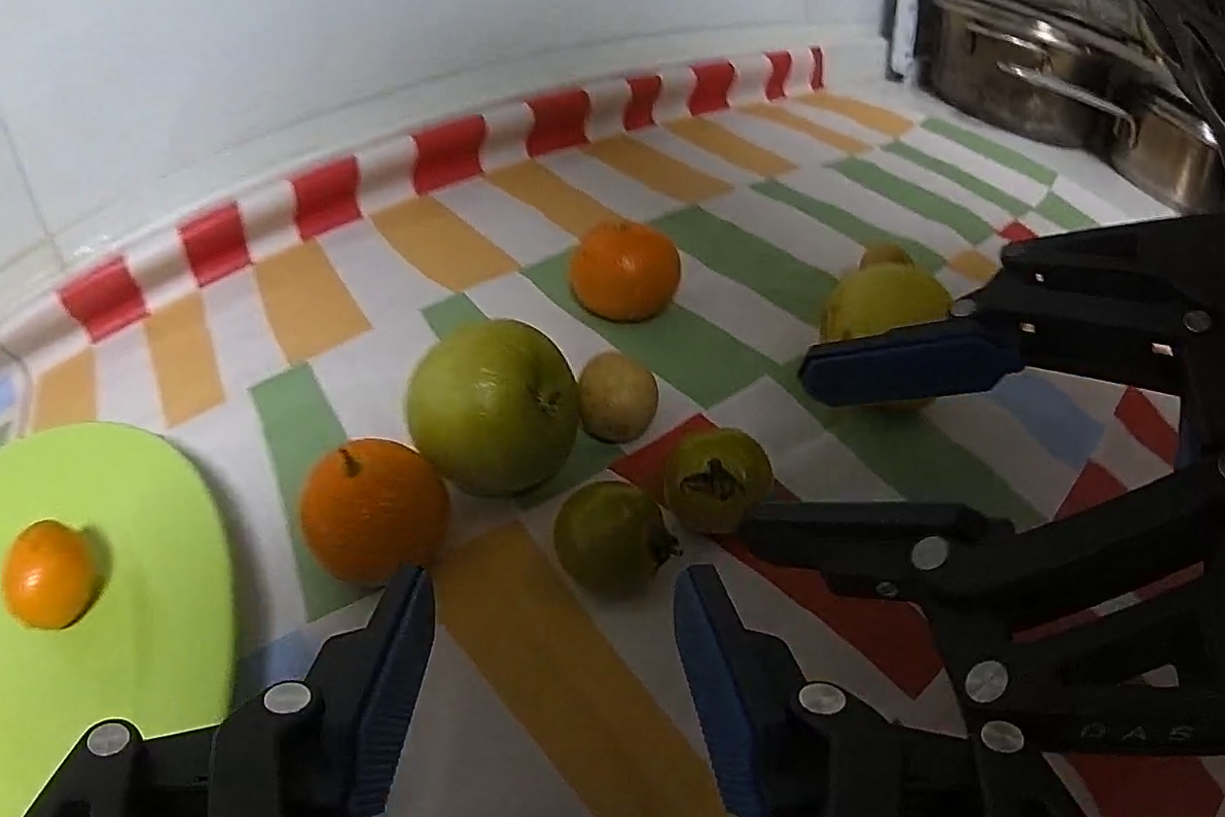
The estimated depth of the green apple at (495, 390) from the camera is 16.1 centimetres.
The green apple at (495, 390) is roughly 4.8 centimetres across.
